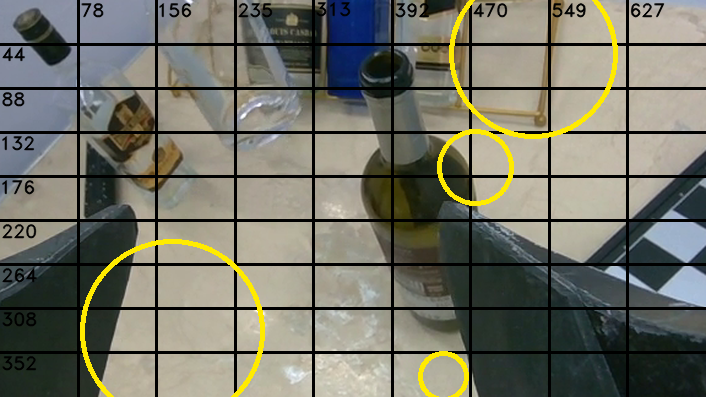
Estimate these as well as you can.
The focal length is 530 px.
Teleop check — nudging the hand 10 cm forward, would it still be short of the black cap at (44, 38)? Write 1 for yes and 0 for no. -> 1
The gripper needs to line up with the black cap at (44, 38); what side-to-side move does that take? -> 22.6 cm to the left.
